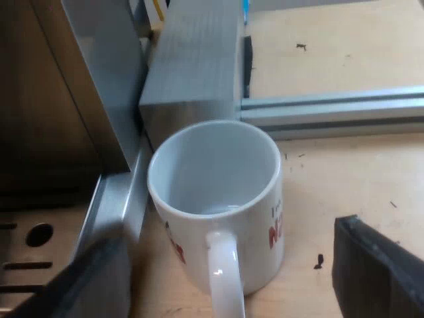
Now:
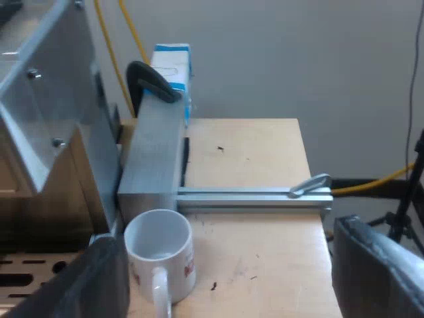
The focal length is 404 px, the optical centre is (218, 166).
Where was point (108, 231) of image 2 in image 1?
[127, 170]
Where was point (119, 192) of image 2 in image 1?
[142, 103]
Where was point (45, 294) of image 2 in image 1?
on the gripper
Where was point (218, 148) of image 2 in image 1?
[298, 45]
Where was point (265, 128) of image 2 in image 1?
[367, 13]
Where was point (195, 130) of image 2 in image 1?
[259, 26]
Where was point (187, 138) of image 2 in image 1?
[247, 38]
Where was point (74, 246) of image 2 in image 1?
[69, 195]
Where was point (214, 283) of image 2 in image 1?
[320, 255]
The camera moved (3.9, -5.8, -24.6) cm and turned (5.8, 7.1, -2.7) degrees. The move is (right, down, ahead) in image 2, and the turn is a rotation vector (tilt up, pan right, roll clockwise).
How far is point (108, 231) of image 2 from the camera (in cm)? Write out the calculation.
In image 1: (127, 170)
Lens distortion: small
With the camera's turn undone = (127, 170) rotated by (-5.8, -7.1, 2.7) degrees = (71, 206)
Shift in x = 71 - 108 = -37 px
Pixels from centre = 71 - 218 = -147 px
Depth = (focal length × move right - pixels from centre × move ahead) / shift = (404 × 3.9 - (-147) × (-24.6)) / (-37) = (1575.6 - 3616.2) / (-37) = -2040.6 / (-37) = 55.2 cm
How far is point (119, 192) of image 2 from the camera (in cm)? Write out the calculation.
In image 1: (142, 103)
Lens distortion: small
With the camera's turn undone = (142, 103) rotated by (-5.8, -7.1, 2.7) degrees = (92, 138)
Shift in y = 138 - 192 = -54 px
Pixels from centre = 138 - 166 = -28 px
Depth = (focal length × move down - pixels from centre × move ahead) / shift = (404 × (-5.8) - (-28) × (-24.6)) / (-54) = (-2343.2 - 688.8) / (-54) = -3032 / (-54) = 56.1 cm
